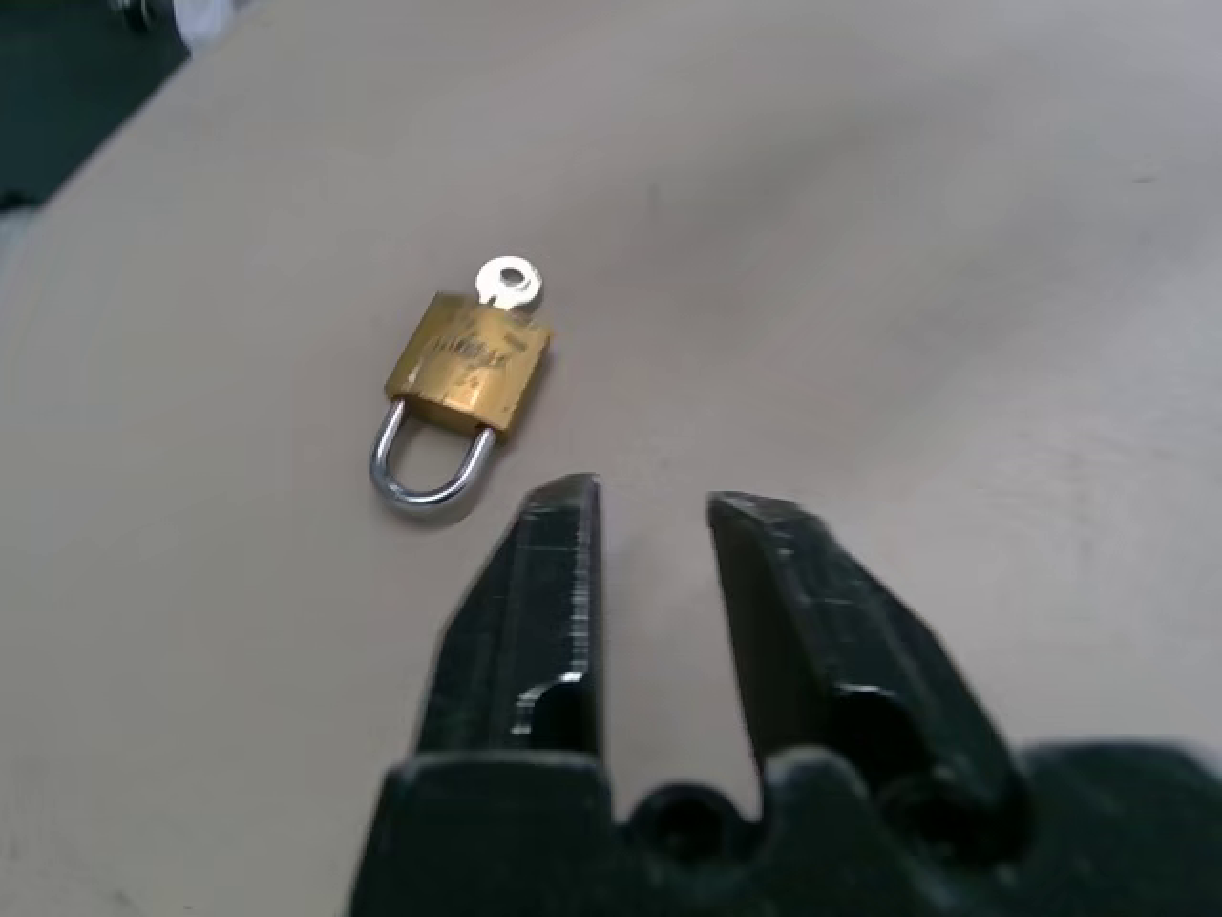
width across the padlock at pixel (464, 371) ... 2.4 cm
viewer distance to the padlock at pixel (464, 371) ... 12.9 cm
